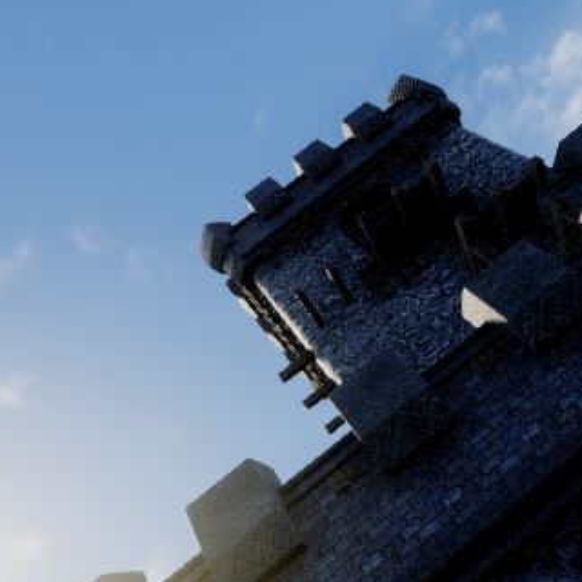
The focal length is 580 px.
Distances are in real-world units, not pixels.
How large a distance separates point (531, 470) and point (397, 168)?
1655 cm

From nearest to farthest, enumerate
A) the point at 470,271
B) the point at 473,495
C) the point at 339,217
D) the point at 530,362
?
the point at 473,495 < the point at 530,362 < the point at 470,271 < the point at 339,217

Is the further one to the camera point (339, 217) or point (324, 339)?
point (339, 217)

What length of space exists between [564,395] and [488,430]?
124 centimetres

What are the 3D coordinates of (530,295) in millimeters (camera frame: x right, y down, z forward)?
(3855, 88, 9011)

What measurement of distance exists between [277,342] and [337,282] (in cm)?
923

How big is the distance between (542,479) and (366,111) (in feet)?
64.3

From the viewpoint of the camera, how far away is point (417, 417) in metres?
8.65

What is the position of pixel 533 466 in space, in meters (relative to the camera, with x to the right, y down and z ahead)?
(3.45, 2.49, 7.65)

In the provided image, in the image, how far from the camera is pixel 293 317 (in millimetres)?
20038

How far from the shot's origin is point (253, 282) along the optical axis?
23.0 meters

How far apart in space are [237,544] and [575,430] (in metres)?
5.31

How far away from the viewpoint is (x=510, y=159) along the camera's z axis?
20.1m

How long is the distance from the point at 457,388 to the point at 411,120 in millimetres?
16654

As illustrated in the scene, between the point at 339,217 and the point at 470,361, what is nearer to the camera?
the point at 470,361

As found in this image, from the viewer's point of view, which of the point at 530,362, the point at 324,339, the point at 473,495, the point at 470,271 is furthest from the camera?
the point at 324,339

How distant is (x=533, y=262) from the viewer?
9419 millimetres

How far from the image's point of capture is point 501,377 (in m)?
8.86

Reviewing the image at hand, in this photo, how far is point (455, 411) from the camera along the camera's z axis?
8839 millimetres

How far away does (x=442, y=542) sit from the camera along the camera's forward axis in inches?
297

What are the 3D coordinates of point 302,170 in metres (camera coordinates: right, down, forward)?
(0.62, -4.67, 24.27)

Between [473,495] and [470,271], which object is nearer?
[473,495]

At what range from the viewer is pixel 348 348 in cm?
1782
